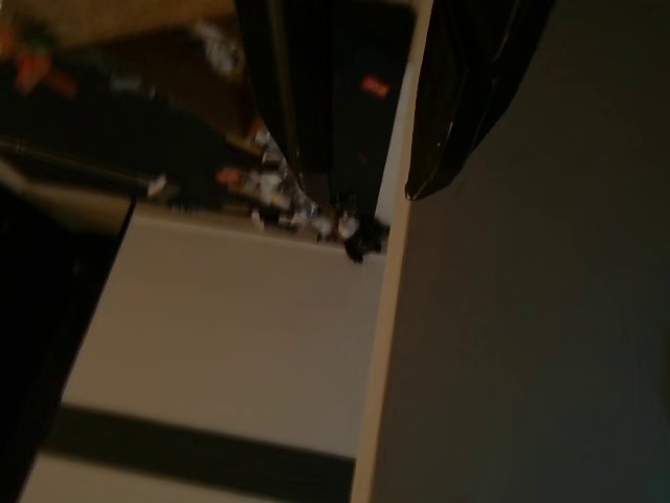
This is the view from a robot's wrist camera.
Input: Depth-wise, the spot at pixel (543, 146) or the spot at pixel (490, 400): which comes first?
Output: The nearer one is the spot at pixel (490, 400).
Input: Looking at this photo, is the spot at pixel (488, 112) or the spot at pixel (489, 256) farther from where the picture was taken?
Output: The spot at pixel (489, 256) sits farther back.
Input: Between the spot at pixel (543, 146) and the spot at pixel (490, 400), how far is it? Answer in inches.
Output: Best guess: 5.9 inches.
Input: Is the camera more than 3 inches away from the spot at pixel (412, 472)?
Output: Yes
Input: How far away from the viewer does the spot at pixel (498, 335) sit? Answer in inches.
Output: Around 7.9 inches.
Input: Tell me the distance from the camera to the spot at pixel (235, 73). Answer in inches.
Output: About 49.1 inches from the camera.
Input: Say how far the spot at pixel (235, 73) is from the spot at pixel (412, 472). Answer in inches.
Output: It's about 50.5 inches.
